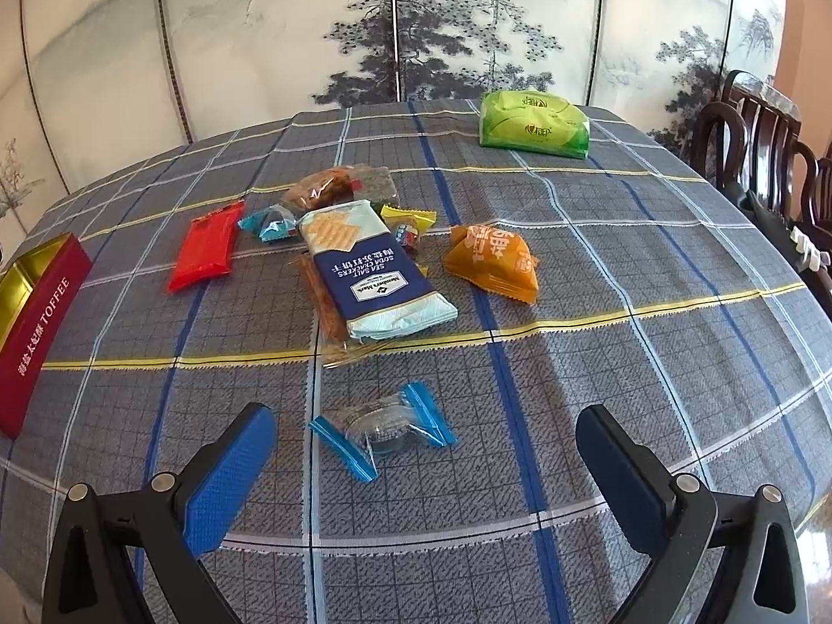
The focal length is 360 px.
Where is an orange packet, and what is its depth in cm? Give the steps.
Location: (494, 260)
Endpoints: (485, 290), (505, 231)
Apparent size = sqrt((505 - 485)^2 + (290 - 231)^2) = 62 px
Actual size: about 4.0 cm
Distance from the camera = focal length * actual size / apparent size = 360 * 4.0 / 62 = 23.2 cm
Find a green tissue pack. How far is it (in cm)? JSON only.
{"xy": [532, 123], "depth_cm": 36.8}
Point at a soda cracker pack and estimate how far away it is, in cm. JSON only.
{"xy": [371, 269], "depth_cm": 20.4}
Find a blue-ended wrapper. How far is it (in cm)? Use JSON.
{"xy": [385, 427], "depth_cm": 14.8}
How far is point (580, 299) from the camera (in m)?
0.225
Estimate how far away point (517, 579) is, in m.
0.116
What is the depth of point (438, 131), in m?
0.440
